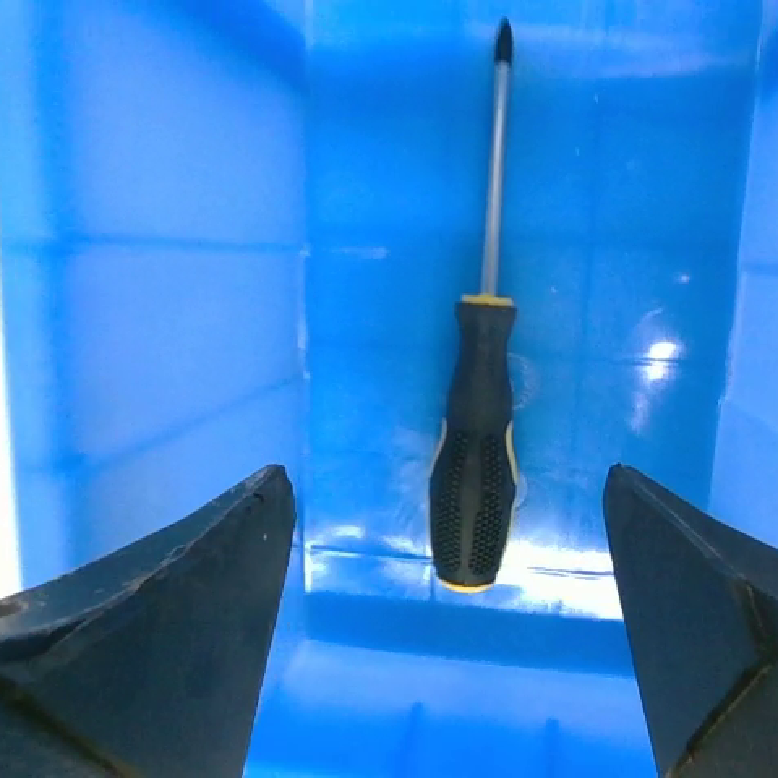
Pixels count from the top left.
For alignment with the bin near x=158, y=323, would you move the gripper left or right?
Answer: left
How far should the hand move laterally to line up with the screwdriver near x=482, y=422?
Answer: right 0.9 centimetres
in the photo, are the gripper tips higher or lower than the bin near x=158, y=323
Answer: lower
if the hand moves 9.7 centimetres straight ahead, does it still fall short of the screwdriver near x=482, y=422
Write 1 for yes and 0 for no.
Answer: 0
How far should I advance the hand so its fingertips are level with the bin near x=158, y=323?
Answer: 1.5 centimetres
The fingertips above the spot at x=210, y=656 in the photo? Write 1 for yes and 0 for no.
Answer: 1
